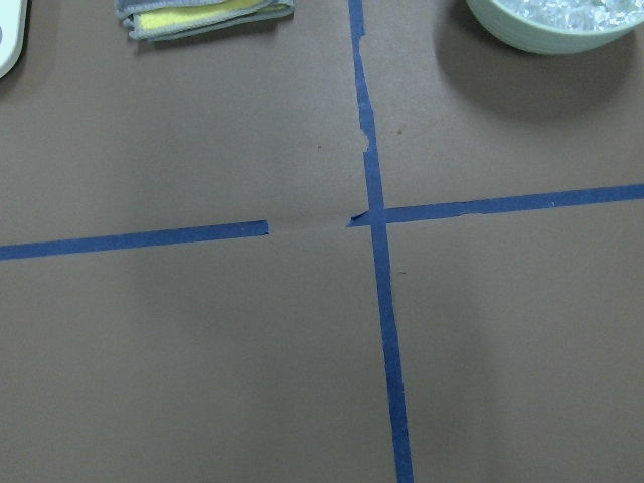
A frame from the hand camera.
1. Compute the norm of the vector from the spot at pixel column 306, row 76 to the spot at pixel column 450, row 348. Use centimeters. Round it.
Just about 21 centimeters.
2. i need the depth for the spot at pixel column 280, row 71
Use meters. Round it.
Maybe 0.33 meters.
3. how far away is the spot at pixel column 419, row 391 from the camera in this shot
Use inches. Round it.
The depth is 11 inches.
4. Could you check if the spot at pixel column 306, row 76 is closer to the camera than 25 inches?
yes
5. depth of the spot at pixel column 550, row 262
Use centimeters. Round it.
It's roughly 29 centimeters from the lens.
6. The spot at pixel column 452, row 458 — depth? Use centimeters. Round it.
Somewhere near 27 centimeters.
